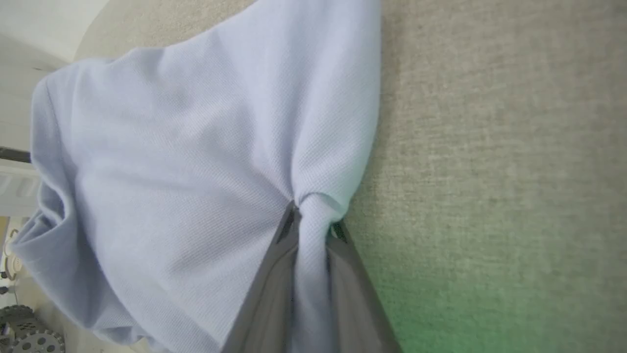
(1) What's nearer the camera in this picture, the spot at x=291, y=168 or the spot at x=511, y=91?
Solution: spot at x=511, y=91
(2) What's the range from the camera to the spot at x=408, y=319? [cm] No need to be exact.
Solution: 8
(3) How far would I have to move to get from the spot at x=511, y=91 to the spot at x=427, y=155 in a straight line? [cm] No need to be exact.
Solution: 3
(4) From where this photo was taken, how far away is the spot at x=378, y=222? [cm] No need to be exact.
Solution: 9
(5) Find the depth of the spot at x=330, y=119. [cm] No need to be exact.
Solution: 9
